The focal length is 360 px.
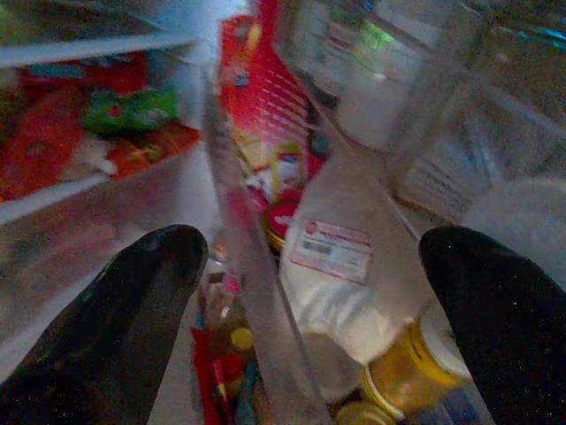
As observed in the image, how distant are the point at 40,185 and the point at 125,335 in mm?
609

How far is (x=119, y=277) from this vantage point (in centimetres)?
6.8

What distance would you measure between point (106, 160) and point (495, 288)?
0.672 metres

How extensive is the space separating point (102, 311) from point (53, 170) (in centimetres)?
60.9

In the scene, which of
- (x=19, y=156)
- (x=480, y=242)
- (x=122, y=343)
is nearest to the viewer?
(x=122, y=343)

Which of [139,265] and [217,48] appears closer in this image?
[139,265]

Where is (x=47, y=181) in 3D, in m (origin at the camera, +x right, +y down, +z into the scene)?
(-0.372, -0.042, 0.562)

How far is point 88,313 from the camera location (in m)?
0.061

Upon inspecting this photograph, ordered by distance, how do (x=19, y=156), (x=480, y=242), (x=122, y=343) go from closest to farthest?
1. (x=122, y=343)
2. (x=480, y=242)
3. (x=19, y=156)

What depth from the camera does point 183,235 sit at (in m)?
0.091

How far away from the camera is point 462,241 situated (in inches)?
3.39

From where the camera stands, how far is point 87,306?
0.062m

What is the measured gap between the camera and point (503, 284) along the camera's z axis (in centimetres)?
7.0

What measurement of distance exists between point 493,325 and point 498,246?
0.057 ft

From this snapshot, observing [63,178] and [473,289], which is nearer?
[473,289]

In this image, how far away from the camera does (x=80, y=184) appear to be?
24.39 inches

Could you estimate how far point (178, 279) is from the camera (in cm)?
8.4

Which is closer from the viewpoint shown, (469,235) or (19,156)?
(469,235)

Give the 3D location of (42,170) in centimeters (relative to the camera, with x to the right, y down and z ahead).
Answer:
(-37.3, -5.9, 55.1)

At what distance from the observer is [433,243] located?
0.318ft

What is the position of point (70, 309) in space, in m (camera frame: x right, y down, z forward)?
(-0.038, 0.018, 0.063)
